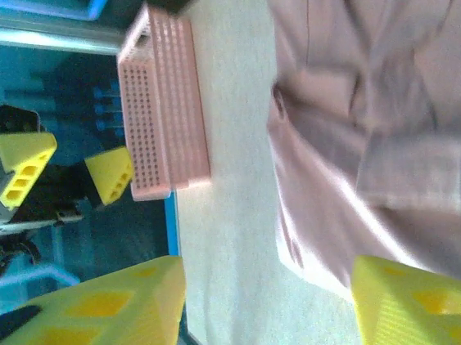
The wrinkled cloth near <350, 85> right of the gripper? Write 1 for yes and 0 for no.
1
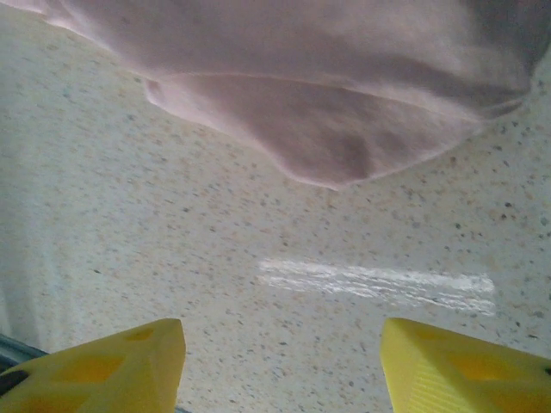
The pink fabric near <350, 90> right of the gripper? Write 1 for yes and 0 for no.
1
